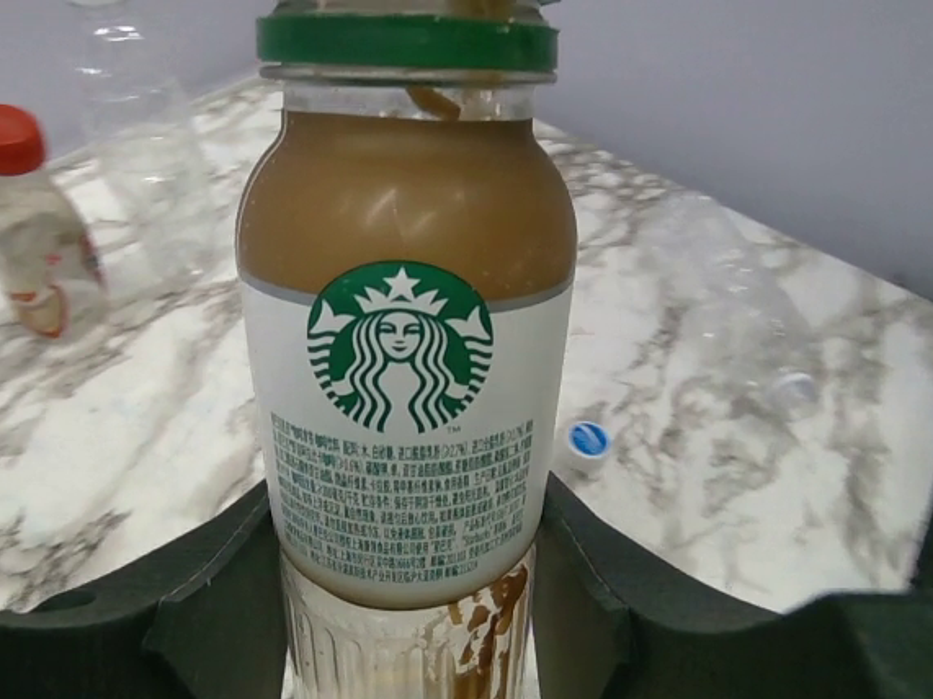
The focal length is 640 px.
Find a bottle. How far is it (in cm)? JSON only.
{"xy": [407, 229], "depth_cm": 7.8}
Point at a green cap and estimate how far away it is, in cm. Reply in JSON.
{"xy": [414, 41], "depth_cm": 7.4}
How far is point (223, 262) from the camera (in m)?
0.500
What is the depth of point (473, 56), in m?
0.076
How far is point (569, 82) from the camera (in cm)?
67.9
